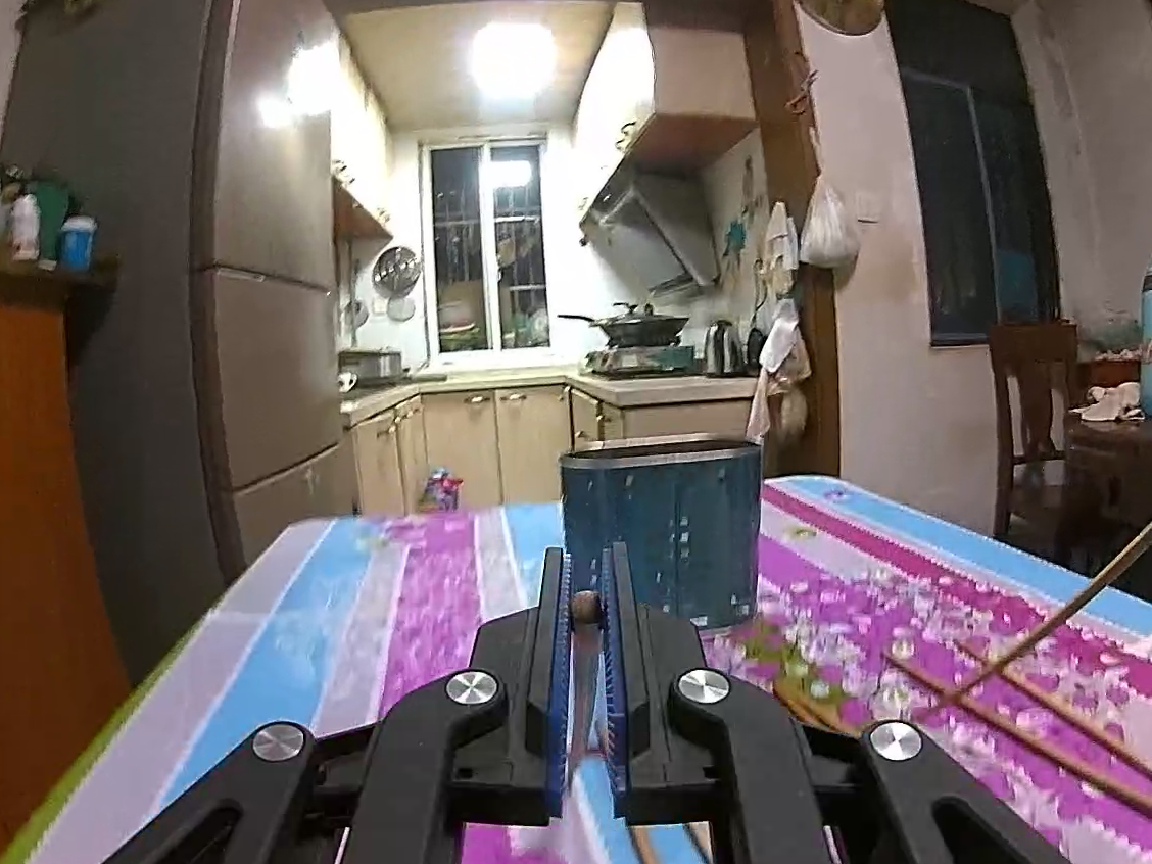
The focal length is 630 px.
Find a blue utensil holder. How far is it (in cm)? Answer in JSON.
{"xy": [677, 497], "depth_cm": 42.1}
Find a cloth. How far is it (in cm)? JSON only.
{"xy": [354, 613], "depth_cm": 49.8}
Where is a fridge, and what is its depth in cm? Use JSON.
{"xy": [150, 59], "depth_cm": 78.7}
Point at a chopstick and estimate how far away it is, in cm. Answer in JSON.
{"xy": [995, 719], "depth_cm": 26.9}
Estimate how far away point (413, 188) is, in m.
3.58
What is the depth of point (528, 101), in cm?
326.0
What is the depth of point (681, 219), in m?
2.47
